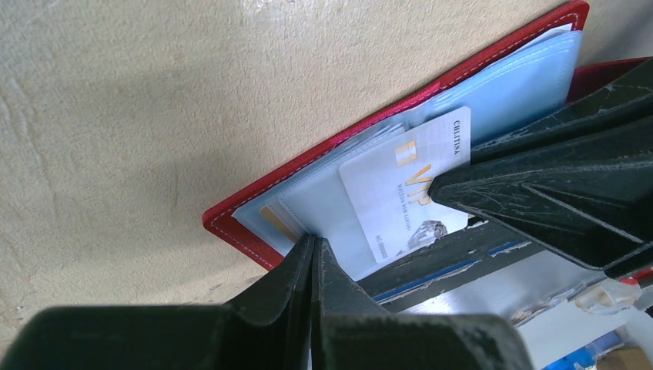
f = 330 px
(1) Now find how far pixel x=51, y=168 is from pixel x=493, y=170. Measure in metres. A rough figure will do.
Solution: 0.15 m
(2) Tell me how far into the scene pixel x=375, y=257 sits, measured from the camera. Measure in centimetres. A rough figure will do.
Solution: 18 cm
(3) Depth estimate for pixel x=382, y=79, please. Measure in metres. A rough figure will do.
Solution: 0.11 m
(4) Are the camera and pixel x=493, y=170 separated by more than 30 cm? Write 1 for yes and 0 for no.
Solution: 0
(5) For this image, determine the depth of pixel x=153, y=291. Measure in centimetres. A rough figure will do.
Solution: 15 cm
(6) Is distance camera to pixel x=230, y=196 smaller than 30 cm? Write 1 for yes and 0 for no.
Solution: 1
